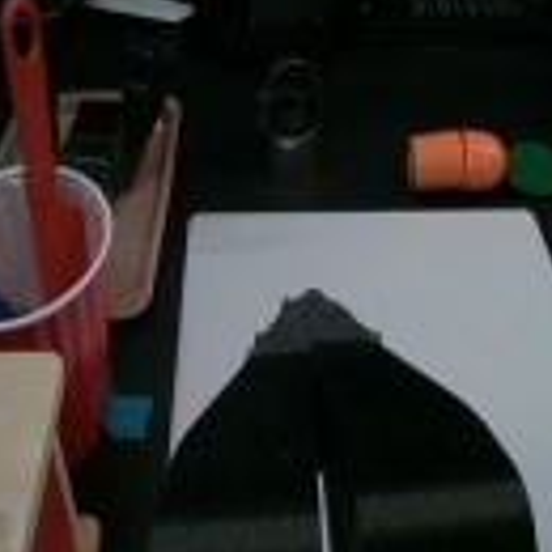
Figure out whether the spot at [65, 452] or the spot at [108, 163] is nearer the camera.
A: the spot at [65, 452]
B: the spot at [108, 163]
A

How distant is the spot at [133, 481] from the spot at [65, 452]?
A: 39mm
B: 71mm
C: 22mm
D: 126mm
A

Report the depth value at the spot at [87, 163].
A: 721mm
B: 467mm
B

